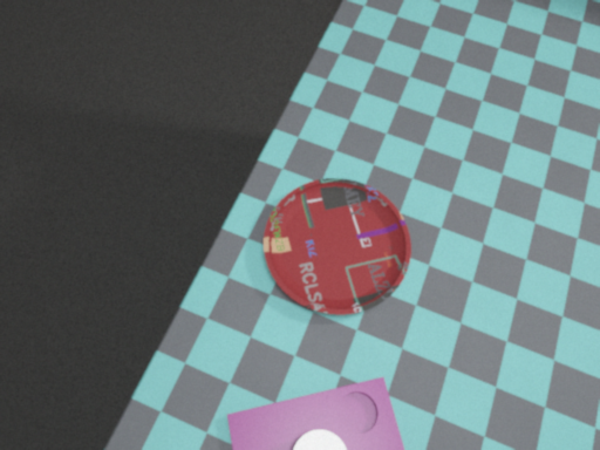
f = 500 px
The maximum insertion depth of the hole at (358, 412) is 0.8 cm.
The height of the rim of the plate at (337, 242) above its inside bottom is 1.1 cm.
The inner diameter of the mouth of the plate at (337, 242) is 13.6 cm.
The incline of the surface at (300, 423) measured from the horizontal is 0°.
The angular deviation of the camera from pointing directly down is 25°.
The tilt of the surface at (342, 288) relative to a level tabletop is 0°.
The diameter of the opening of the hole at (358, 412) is 3.4 cm.
